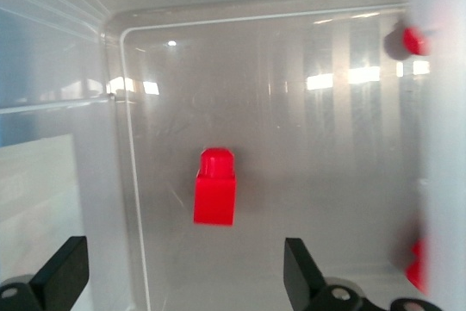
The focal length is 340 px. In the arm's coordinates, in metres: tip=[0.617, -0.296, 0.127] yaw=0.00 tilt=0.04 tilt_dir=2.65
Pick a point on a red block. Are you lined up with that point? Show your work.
Red block: at (216, 181)
Where the gripper would land: (198, 205)
Offset right in the image ≈ 0.015 m
Offset up in the image ≈ 0.019 m
Image right, in the arm's axes = (cos(yaw), sin(yaw)) = (cos(0.00), sin(0.00)) = (1.000, 0.000)
Image up, in the arm's axes = (-sin(yaw), cos(yaw)) = (0.000, 1.000)
Move = offset right × image right + offset up × image up = 0.015 × (1.000, 0.000) + 0.019 × (0.000, 1.000) = (0.015, 0.019) m
New position = tip + move = (0.617, -0.296) + (0.015, 0.019) = (0.632, -0.277) m
Length of the move = √(0.015² + 0.019²) = 0.024 m
Lined up (within 0.02 m)? 0.024 ≥ 0.02, so no
